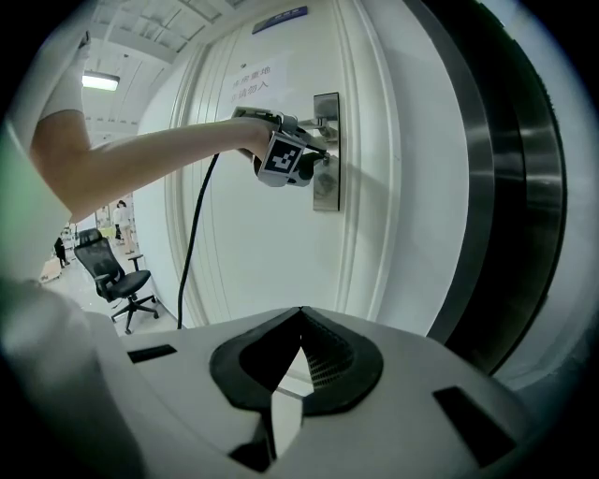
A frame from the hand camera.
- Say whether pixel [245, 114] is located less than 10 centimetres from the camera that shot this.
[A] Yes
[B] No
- B
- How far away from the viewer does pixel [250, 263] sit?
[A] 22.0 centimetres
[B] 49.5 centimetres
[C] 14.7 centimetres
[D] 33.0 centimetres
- B
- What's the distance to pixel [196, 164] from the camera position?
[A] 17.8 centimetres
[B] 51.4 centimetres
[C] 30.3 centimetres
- B
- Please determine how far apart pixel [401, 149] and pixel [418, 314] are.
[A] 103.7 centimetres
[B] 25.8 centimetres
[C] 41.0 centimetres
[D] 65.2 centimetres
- C
